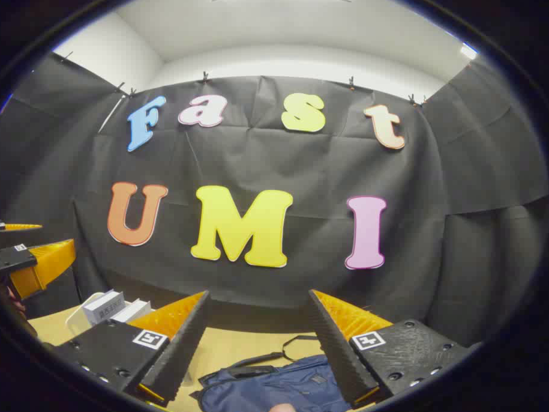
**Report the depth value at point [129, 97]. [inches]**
30.7 inches

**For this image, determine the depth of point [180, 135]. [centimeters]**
77.4 centimeters

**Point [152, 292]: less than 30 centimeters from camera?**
no

